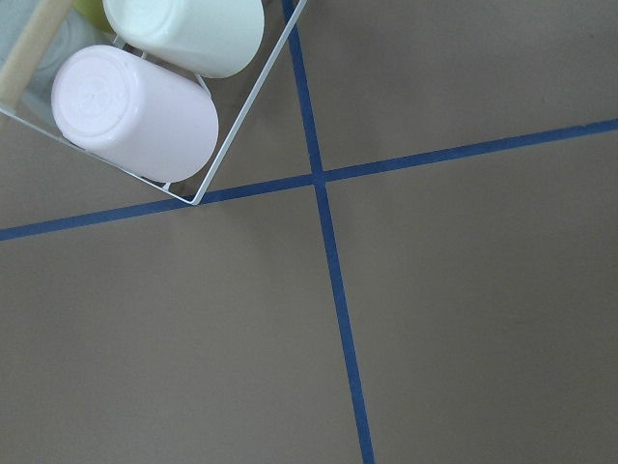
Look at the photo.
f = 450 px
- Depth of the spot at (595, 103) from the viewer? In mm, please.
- about 390 mm
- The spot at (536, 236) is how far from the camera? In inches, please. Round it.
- about 15 in
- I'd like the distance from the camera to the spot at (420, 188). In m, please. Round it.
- about 0.39 m
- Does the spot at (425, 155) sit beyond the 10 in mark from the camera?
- yes
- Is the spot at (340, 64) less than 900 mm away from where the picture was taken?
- yes
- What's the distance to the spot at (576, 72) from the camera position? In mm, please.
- about 392 mm
